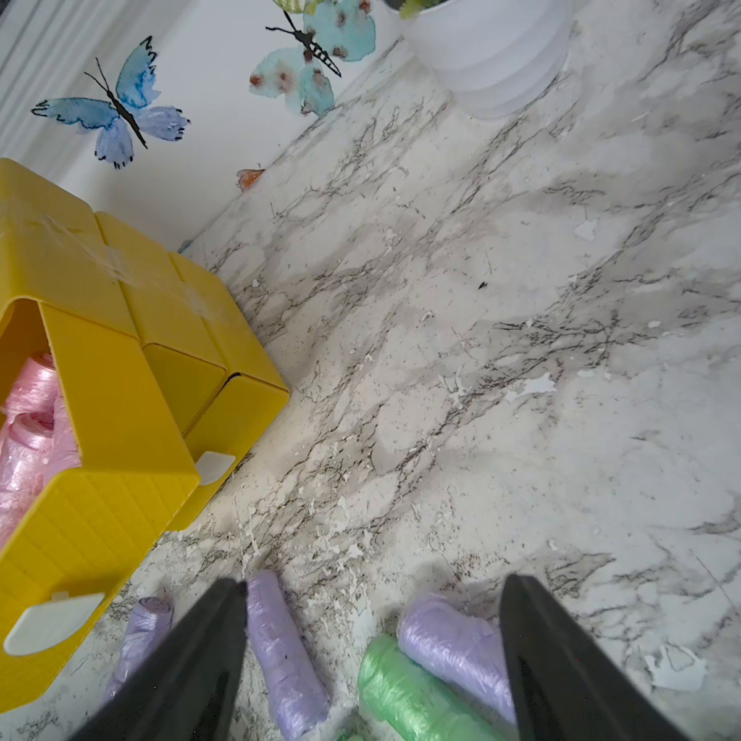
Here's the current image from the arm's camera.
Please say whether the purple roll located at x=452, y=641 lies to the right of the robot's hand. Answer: yes
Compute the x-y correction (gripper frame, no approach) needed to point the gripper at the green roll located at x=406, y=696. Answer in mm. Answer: 25 millimetres right, 187 millimetres down
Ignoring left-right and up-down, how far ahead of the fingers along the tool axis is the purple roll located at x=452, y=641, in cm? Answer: roughly 8.8 centimetres
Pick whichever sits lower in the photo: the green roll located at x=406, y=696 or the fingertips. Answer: the green roll located at x=406, y=696
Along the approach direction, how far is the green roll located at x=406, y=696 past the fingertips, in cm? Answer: roughly 7.8 centimetres
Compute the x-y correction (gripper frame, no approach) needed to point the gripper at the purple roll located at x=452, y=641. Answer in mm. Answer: 51 millimetres right, 154 millimetres down
